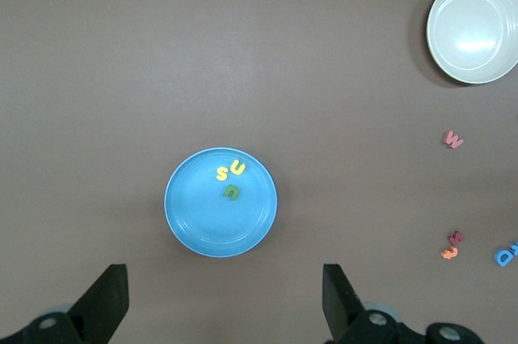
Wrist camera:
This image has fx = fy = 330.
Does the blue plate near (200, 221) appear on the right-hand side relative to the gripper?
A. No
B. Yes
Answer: A.
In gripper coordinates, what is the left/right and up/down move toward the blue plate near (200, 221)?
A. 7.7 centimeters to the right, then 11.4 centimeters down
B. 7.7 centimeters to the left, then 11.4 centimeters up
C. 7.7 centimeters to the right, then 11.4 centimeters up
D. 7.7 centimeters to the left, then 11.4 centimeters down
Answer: D.
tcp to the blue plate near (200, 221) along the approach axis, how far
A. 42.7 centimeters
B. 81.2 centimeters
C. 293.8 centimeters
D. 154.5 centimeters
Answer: A.
